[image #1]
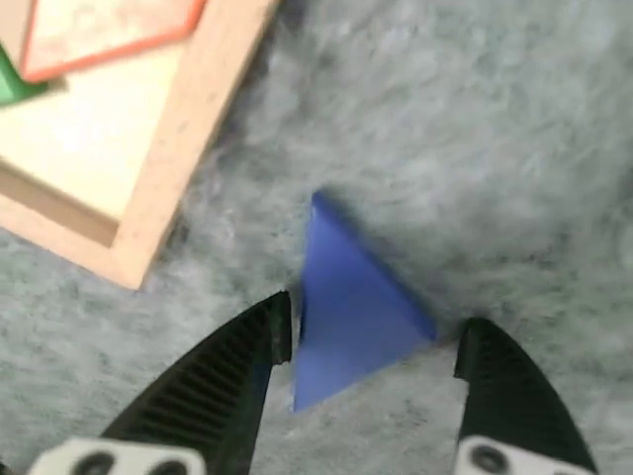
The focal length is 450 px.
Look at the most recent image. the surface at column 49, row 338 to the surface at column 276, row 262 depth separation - 0.026 metres
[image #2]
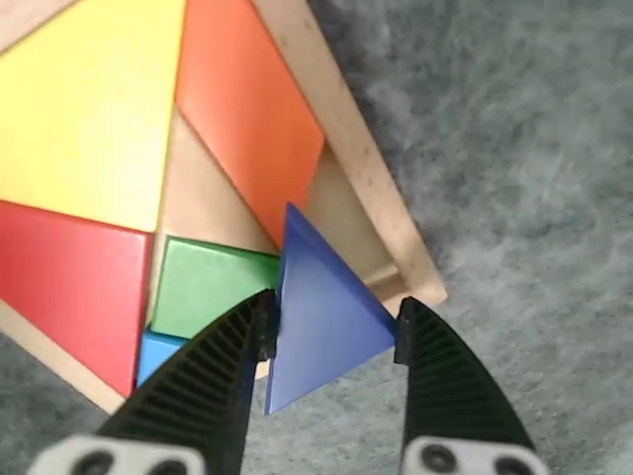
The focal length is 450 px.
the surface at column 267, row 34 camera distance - 0.096 metres
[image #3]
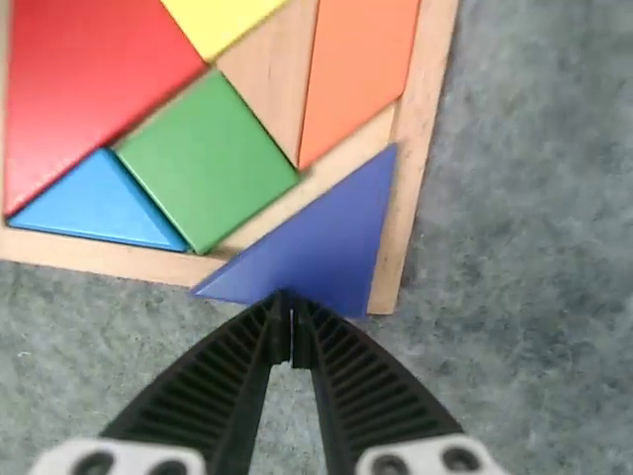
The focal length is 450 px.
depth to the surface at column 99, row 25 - 0.115 metres
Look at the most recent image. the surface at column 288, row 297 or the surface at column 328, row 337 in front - The surface at column 328, row 337
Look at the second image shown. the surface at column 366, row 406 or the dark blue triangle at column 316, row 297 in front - The dark blue triangle at column 316, row 297
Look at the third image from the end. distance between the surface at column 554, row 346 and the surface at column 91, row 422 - 0.158 metres
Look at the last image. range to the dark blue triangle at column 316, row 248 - 0.126 metres
